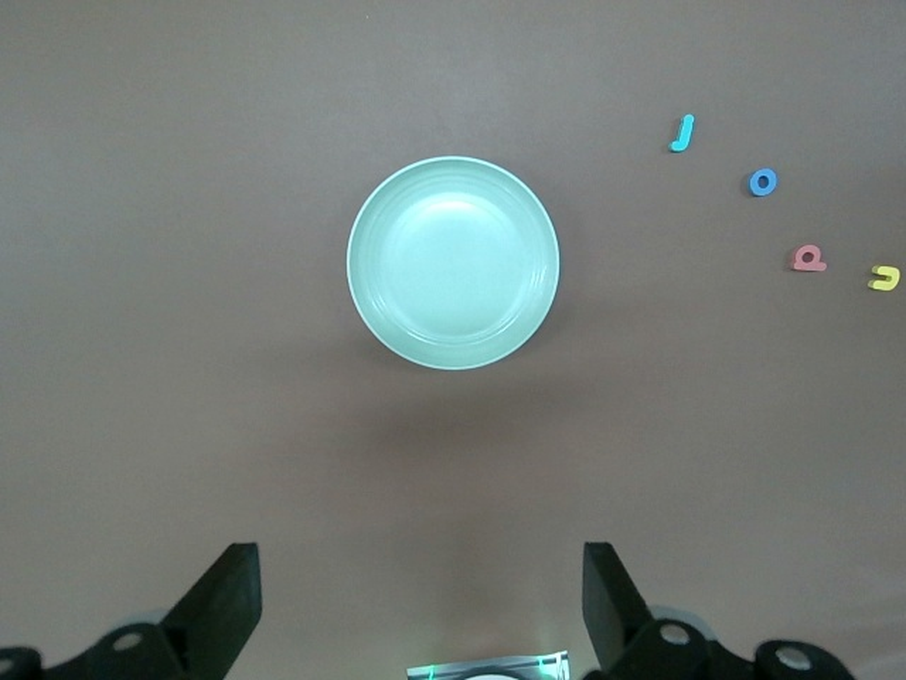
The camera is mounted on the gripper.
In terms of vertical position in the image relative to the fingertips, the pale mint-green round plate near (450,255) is further up.
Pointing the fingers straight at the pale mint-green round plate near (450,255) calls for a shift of 3 mm right and 116 mm up.
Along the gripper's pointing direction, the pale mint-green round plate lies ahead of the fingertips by 373 mm.
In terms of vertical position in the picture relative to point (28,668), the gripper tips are further up.
